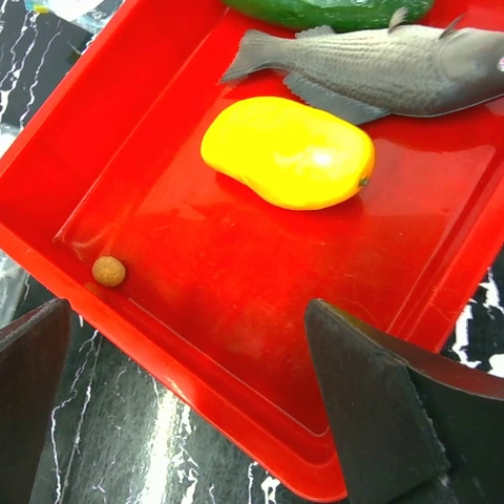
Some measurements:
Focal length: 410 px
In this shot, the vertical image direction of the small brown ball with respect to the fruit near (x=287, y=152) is down.
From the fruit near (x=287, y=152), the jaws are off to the left as seen in the photo.
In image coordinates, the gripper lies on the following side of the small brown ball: right.
